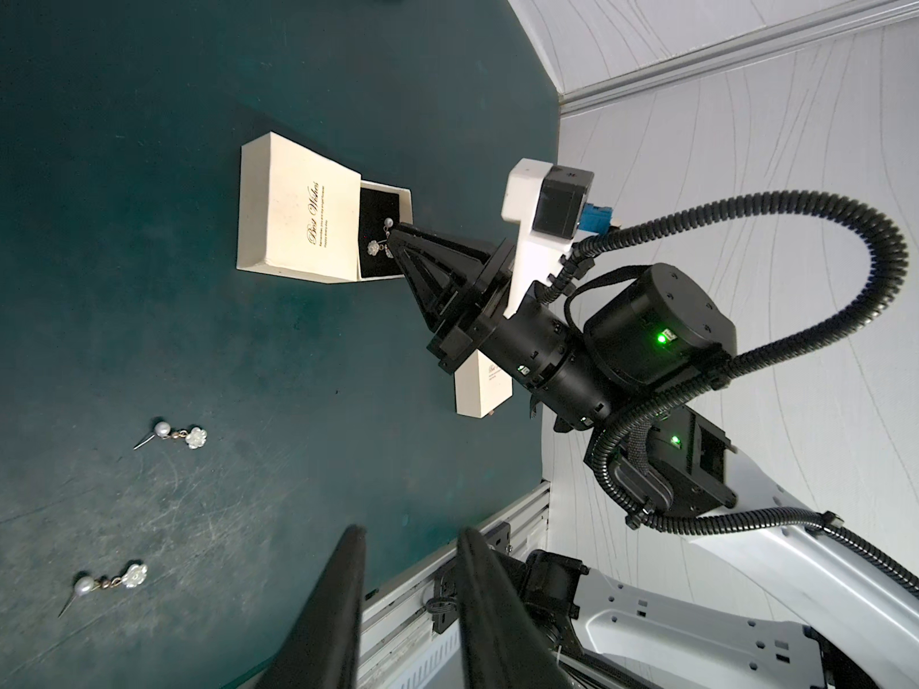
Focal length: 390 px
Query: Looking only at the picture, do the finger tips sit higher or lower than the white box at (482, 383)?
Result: lower
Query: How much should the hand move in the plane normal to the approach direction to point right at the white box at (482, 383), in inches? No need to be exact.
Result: right 3 in; down 7 in
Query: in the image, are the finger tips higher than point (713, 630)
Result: yes
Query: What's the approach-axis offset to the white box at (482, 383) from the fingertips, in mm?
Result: 322 mm
